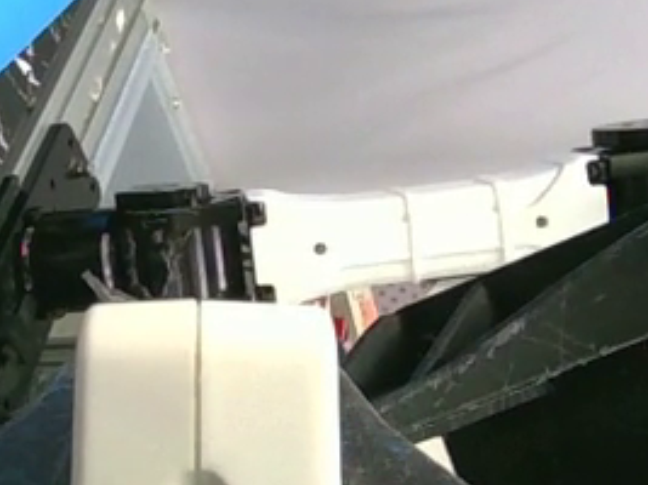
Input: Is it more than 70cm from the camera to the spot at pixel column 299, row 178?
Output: yes
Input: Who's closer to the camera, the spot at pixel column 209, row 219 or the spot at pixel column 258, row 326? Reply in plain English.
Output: Going with the spot at pixel column 258, row 326.
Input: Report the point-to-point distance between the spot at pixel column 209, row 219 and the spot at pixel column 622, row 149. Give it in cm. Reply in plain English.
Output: Straight line: 22.5cm.
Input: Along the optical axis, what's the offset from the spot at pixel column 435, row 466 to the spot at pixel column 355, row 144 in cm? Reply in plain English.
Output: Close to 81.4cm.
